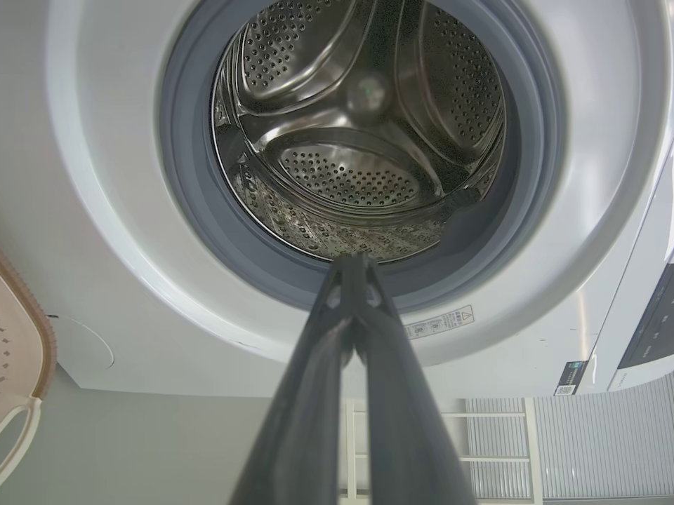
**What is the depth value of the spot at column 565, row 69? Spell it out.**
two hundred thirty-nine millimetres

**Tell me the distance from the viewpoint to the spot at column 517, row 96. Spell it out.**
two hundred fifty-three millimetres

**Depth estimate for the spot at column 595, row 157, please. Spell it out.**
two hundred sixty-eight millimetres

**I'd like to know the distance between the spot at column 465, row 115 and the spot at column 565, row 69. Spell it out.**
three hundred eighty-seven millimetres

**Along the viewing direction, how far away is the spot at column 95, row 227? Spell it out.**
three hundred fifty-three millimetres

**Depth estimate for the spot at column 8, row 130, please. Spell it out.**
three hundred five millimetres

